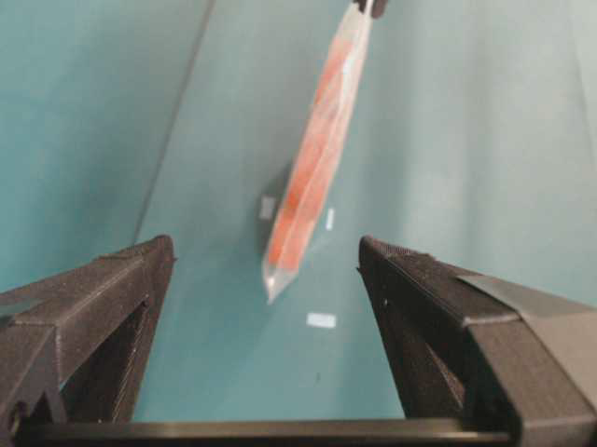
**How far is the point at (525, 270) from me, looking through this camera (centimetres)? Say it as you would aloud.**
forty centimetres

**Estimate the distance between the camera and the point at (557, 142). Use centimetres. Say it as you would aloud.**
forty-seven centimetres

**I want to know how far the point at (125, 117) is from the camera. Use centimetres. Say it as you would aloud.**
forty-six centimetres

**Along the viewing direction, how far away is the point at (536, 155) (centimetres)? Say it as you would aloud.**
forty-six centimetres

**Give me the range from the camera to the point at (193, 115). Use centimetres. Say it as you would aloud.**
forty-seven centimetres

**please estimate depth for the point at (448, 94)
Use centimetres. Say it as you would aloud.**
forty-nine centimetres

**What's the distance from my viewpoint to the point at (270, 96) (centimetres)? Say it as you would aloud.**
forty-eight centimetres

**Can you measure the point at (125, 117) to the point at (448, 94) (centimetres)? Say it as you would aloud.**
twenty-six centimetres

